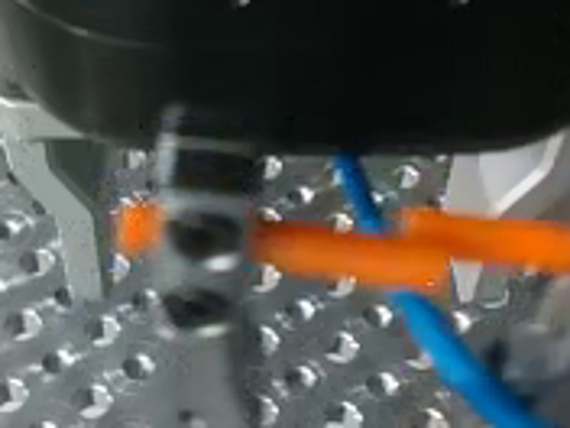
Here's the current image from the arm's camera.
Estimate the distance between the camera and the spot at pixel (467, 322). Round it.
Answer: Measured from the camera, the spot at pixel (467, 322) is 26 cm away.
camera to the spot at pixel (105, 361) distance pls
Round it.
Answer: The distance from the camera to the spot at pixel (105, 361) is 24 cm.
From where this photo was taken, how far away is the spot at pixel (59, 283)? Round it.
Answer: The spot at pixel (59, 283) lies at roughly 25 cm from the camera.
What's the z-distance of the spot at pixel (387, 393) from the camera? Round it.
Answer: From the lens, the spot at pixel (387, 393) is about 24 cm away.
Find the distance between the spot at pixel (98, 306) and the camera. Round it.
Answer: The spot at pixel (98, 306) has a depth from the camera of 25 cm.
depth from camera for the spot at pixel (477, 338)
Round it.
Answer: The estimated depth of the spot at pixel (477, 338) from the camera is 25 cm.
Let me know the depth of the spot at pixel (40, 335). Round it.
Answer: The spot at pixel (40, 335) lies at roughly 24 cm from the camera.
